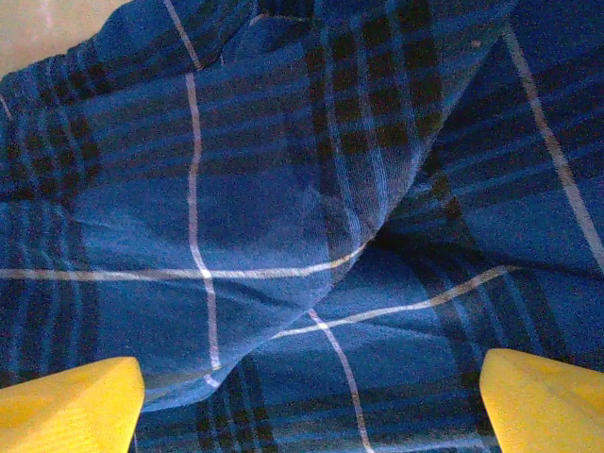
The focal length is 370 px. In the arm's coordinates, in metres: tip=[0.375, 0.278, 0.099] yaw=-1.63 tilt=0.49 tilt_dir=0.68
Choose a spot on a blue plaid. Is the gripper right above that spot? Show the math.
Blue plaid: at (283, 189)
Where the gripper would land: (361, 304)
Error right in the image ≈ -0.019 m
Error up in the image ≈ 0.047 m
Image right, in the arm's axes = (cos(yaw), sin(yaw)) = (cos(-1.63), sin(-1.63)) = (-0.059, -0.998)
Image up, in the arm's axes = (-sin(yaw), cos(yaw)) = (0.998, -0.059)
Move = error right * image right + error up * image up = -0.019 * (-0.059, -0.998) + 0.047 * (0.998, -0.059) = (0.048, 0.016) m
New position = tip + move = (0.375, 0.278) + (0.048, 0.016) = (0.423, 0.294) m
Length of the move = sqrt(0.048^2 + 0.016^2) = 0.051 m
Lined up (within 0.02 m)? 0.051 >= 0.02, so no
